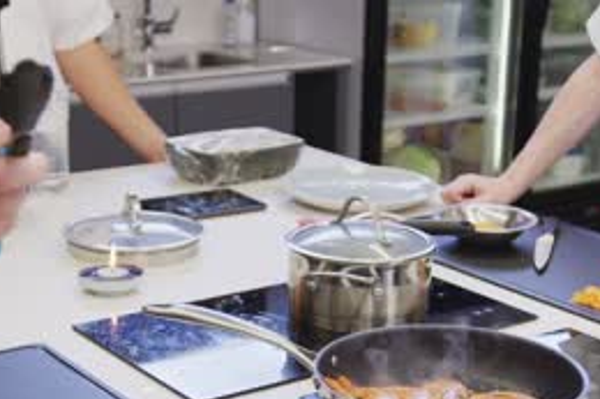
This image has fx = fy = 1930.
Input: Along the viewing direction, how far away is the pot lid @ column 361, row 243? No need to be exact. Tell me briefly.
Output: The pot lid @ column 361, row 243 sits about 2.4 m away.
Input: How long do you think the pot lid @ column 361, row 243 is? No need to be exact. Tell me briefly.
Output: Best guess, 0.2 m.
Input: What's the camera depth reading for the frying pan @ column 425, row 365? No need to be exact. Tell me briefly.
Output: Around 2.2 m.
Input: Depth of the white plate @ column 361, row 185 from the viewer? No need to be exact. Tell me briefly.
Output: 3.1 m or so.
